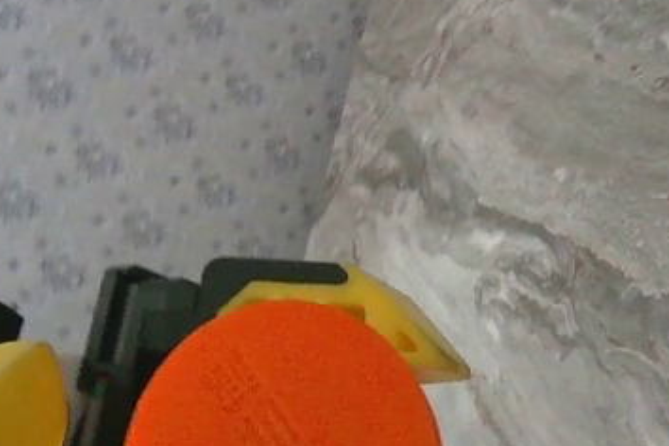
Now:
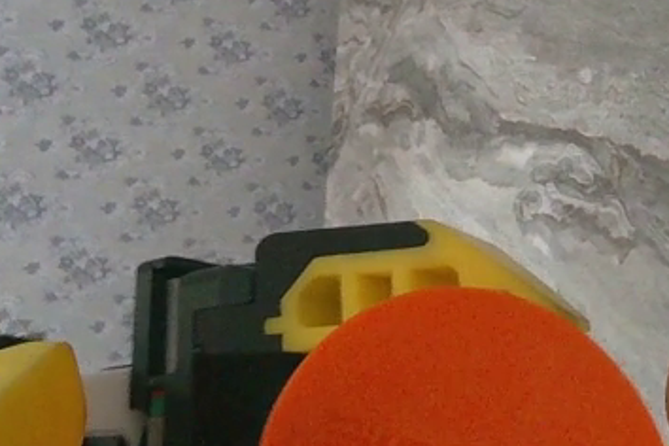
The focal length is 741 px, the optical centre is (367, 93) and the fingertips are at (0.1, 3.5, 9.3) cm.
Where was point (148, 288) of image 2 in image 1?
[111, 288]
